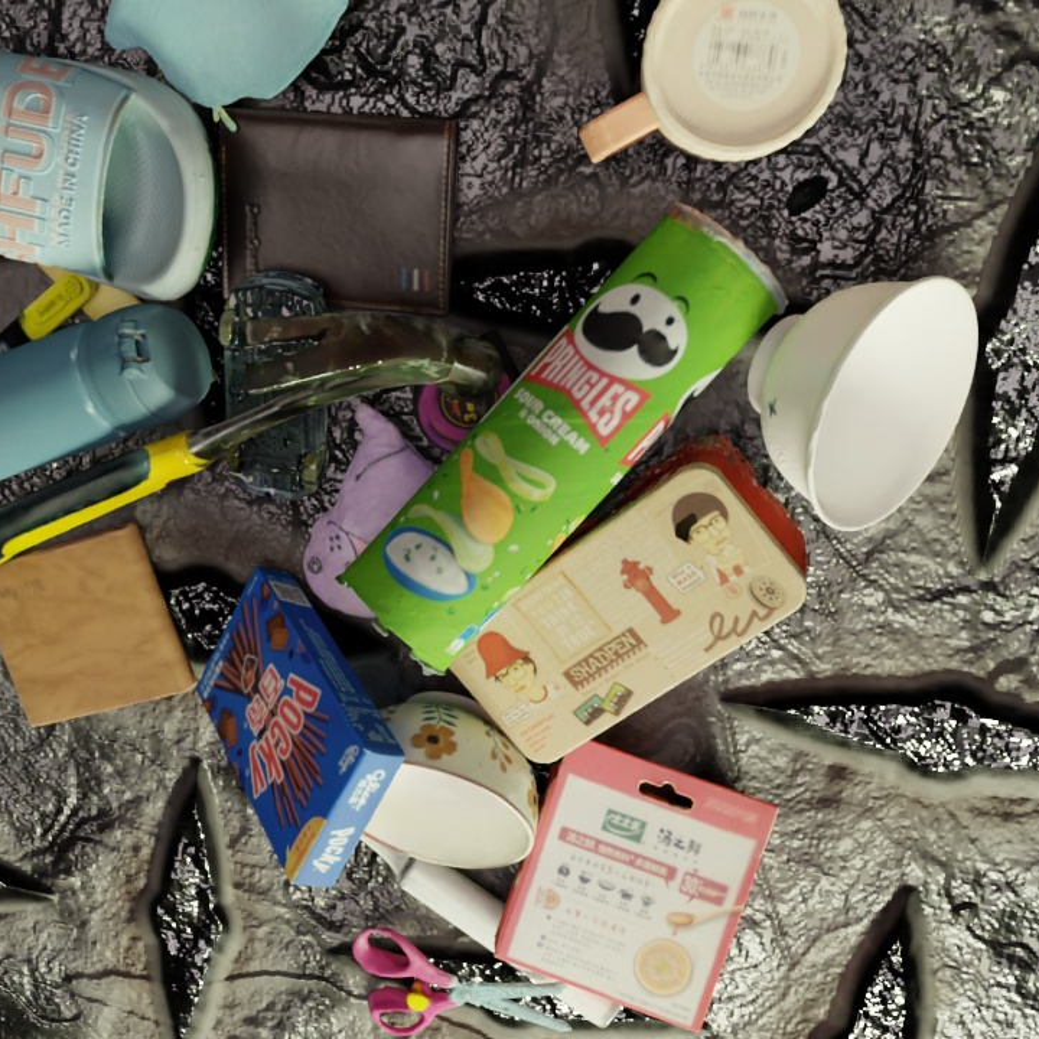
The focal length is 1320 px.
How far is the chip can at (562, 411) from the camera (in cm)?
61.7
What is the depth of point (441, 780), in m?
0.666
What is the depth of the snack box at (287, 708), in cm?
67.9
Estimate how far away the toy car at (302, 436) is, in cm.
68.5
